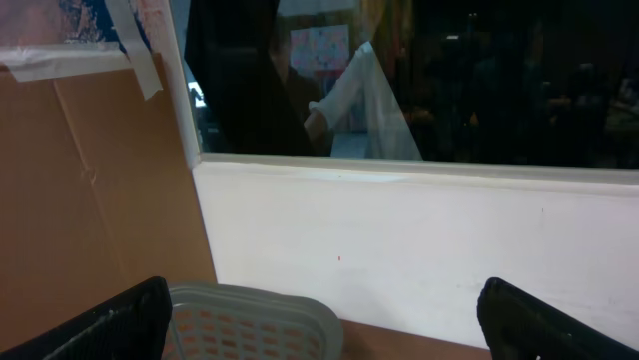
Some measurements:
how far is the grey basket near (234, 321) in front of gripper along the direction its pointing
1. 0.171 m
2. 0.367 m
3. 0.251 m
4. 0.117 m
3
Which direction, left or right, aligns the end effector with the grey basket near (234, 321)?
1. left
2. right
1
